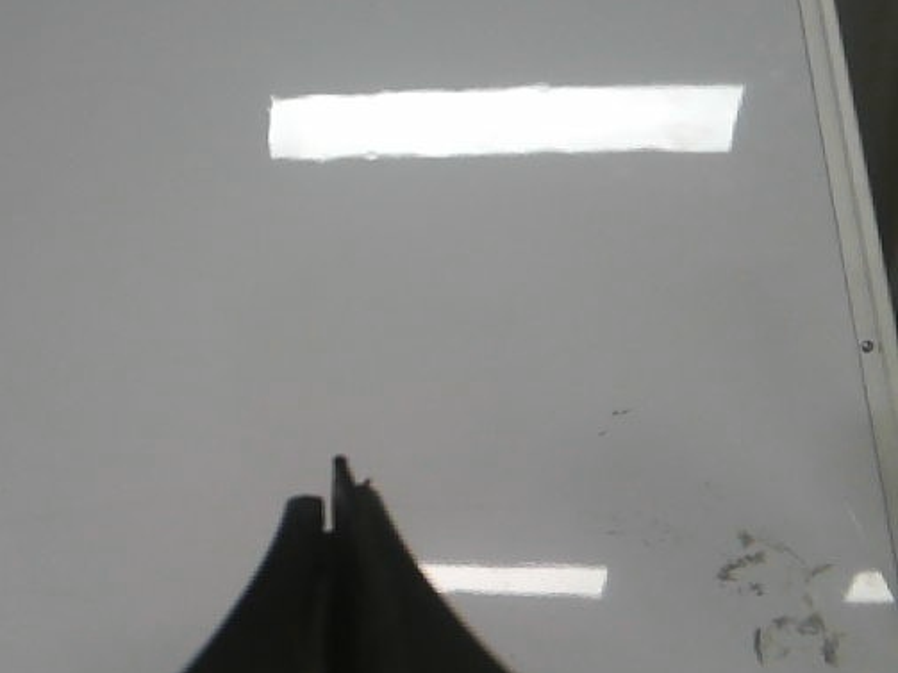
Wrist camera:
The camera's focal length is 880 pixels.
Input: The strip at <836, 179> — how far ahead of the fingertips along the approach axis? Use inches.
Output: 14.1
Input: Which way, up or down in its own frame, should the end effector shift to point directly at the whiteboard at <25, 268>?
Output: down
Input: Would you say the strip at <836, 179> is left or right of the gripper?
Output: right
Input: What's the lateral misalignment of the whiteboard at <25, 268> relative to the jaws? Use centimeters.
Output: 16.5 left
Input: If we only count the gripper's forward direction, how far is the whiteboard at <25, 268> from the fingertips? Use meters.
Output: 0.356
